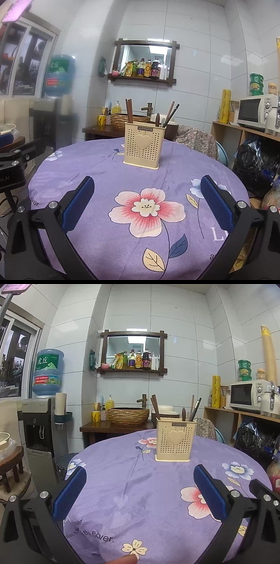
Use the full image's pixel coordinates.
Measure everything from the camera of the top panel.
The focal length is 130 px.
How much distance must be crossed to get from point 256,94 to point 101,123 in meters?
1.536

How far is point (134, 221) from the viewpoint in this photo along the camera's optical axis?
0.226m

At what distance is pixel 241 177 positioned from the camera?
0.611 metres

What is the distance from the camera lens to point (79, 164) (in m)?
0.428

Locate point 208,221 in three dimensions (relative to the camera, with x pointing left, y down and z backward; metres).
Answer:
(-0.147, 0.179, -0.221)

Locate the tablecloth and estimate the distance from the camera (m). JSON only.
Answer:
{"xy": [104, 172], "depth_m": 0.403}

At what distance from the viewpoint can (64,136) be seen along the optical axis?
3.569ft

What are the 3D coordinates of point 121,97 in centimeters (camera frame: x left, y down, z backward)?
(22.0, -49.4, -147.7)

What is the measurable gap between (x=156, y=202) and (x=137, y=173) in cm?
14.4

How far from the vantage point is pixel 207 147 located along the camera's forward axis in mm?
978

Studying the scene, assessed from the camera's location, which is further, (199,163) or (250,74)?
(250,74)

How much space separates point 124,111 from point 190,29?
1.392 metres

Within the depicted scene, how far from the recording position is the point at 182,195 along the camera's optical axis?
322 millimetres

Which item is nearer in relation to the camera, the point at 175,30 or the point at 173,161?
the point at 173,161

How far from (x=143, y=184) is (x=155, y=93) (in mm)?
1242

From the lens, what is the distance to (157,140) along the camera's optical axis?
444 millimetres

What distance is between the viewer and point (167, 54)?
50.91 inches

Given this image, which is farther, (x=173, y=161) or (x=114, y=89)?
(x=114, y=89)
